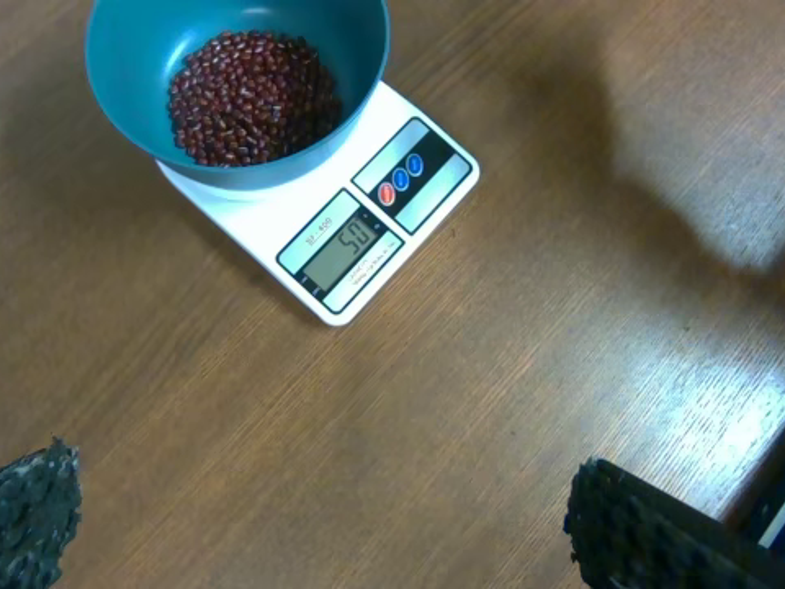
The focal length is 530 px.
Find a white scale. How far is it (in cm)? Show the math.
Location: (329, 228)
Edge pixels: (247, 251), (393, 91)
Size in pixels = √((393 − 247)² + (251 − 91)²) = 217 px
Real size ≈ 15.2 cm
Distance from the camera = focal length × real size / size in pixels = 530 × 15.2 / 217 = 37.1 cm
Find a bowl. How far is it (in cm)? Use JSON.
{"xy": [144, 33], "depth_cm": 33.1}
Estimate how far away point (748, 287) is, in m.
0.357
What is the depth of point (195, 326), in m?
0.355
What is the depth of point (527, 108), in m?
0.394
